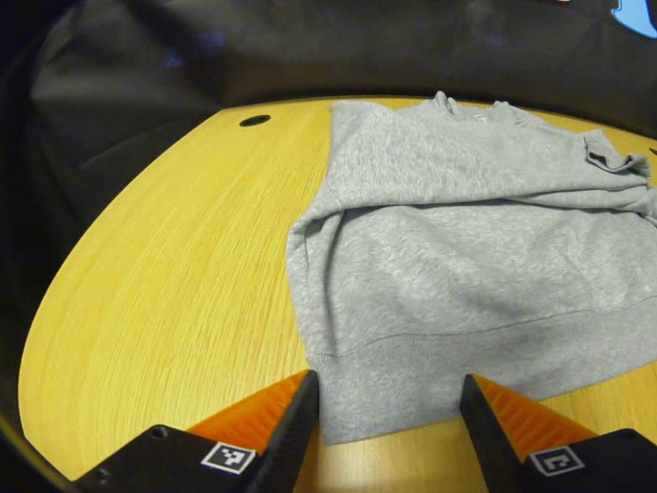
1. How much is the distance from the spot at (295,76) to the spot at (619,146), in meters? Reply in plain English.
The spot at (295,76) and the spot at (619,146) sit about 0.605 m from each other.
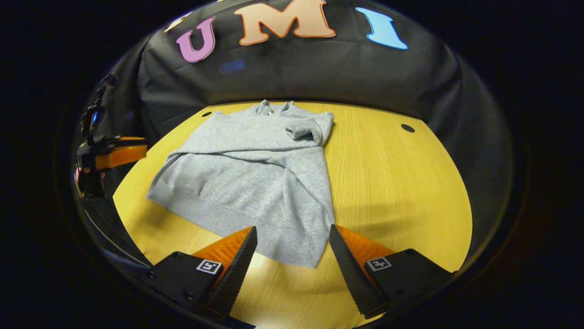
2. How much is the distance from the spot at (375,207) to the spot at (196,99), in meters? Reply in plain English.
The spot at (375,207) and the spot at (196,99) sit about 0.898 m from each other.
